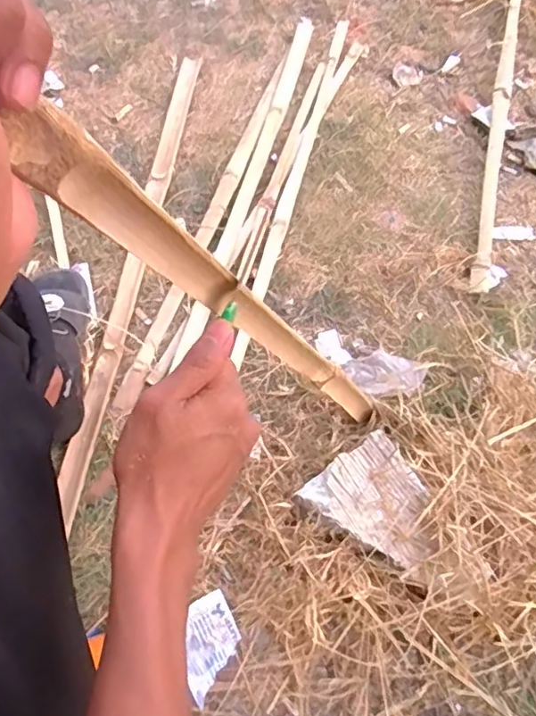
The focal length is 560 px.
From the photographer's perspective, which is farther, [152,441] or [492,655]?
[492,655]

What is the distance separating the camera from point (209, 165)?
3.116 feet

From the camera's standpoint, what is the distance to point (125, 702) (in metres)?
0.244

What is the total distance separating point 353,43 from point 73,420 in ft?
2.910

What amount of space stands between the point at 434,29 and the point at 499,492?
932 millimetres

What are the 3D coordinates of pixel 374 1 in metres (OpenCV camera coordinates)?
(0.214, -0.717, 1.163)

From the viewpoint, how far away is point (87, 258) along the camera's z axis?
2.808 feet

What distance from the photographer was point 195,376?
0.311 meters

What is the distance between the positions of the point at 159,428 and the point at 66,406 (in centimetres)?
41.5

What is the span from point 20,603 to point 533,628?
1.854 ft

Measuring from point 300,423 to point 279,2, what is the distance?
89.0 centimetres

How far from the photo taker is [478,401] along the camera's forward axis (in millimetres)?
751

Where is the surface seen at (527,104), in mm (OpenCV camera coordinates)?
(480, -467, 1063)

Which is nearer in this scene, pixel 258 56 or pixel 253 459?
pixel 253 459

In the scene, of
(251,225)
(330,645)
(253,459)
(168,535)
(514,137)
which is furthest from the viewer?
(514,137)

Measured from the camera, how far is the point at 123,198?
0.239 metres

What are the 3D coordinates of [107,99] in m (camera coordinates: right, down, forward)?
(-0.289, -0.463, 1.025)

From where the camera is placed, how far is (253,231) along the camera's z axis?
2.868ft

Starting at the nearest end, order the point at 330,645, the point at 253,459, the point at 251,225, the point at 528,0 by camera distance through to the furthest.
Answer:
the point at 330,645 < the point at 253,459 < the point at 251,225 < the point at 528,0

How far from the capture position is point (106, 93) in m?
1.029

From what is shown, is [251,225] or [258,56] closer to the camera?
[251,225]

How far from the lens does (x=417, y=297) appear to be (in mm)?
852

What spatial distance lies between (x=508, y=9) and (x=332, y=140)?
0.485 meters
